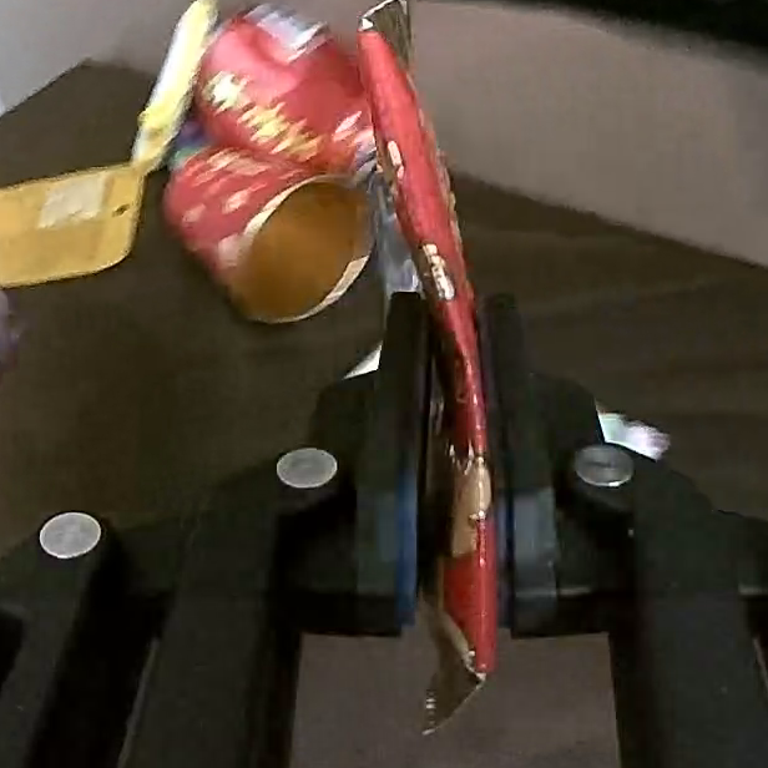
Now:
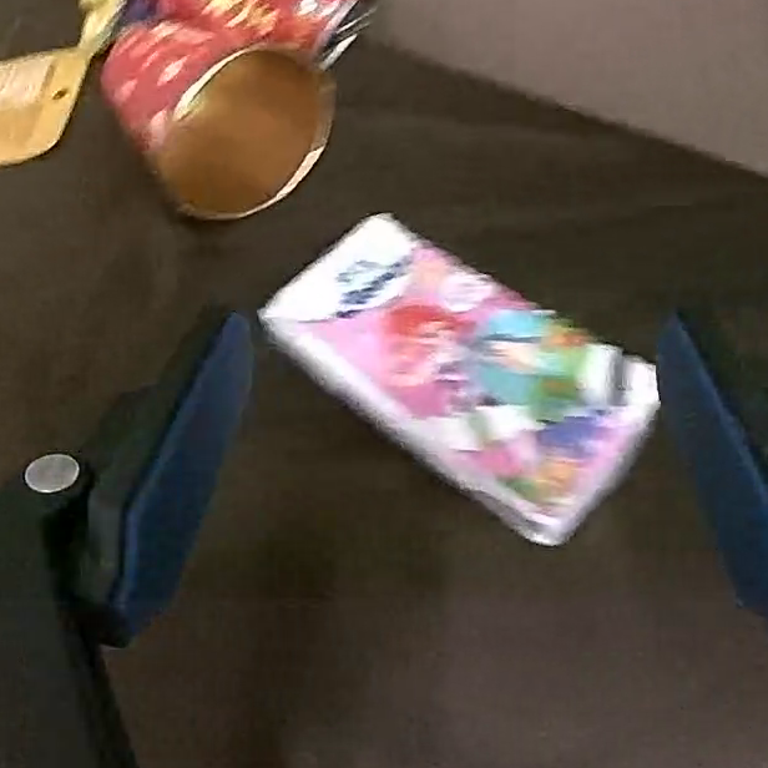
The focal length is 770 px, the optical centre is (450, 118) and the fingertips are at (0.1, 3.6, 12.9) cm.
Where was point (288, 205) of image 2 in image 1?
[342, 308]
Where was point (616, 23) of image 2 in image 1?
[609, 138]
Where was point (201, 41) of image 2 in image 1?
[258, 173]
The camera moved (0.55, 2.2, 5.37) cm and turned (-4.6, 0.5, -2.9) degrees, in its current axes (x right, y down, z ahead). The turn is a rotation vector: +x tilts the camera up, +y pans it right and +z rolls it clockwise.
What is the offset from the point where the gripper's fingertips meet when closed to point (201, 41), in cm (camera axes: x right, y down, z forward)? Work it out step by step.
Match in image 1: (258, 173)
Lens distortion: too large to triangulate
Estimated depth ≈ 27.8 cm
Right of the camera ≈ -9.4 cm
Down from the camera ≈ -2.9 cm
From the fingertips = (right, down, depth) - fingertips = (-9.4, -2.9, 27.8) - (0.1, 3.6, 12.9) = (-9.5, -6.5, 14.9) cm
Would closing now pinch that exact spot? no
